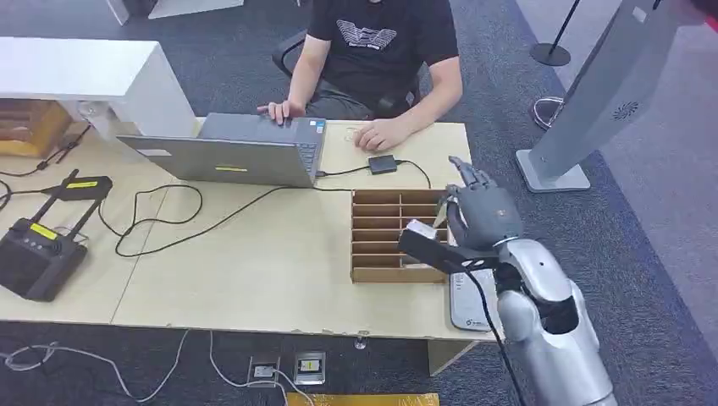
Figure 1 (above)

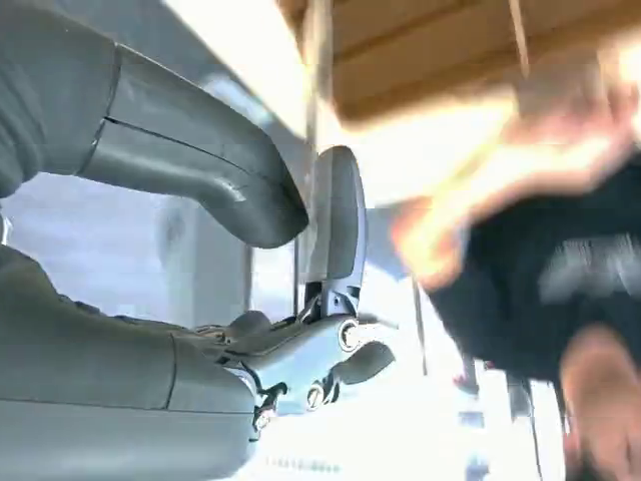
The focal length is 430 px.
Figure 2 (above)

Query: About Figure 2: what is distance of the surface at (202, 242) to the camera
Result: 1.302 metres
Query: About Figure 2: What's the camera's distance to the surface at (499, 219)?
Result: 0.875 metres
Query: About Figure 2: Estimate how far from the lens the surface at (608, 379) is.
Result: 0.743 metres
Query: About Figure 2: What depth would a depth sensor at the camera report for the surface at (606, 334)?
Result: 0.802 metres
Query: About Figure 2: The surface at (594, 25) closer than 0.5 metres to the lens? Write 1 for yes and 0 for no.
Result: 1
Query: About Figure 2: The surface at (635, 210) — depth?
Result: 0.812 metres
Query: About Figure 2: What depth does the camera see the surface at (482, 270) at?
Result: 0.843 metres
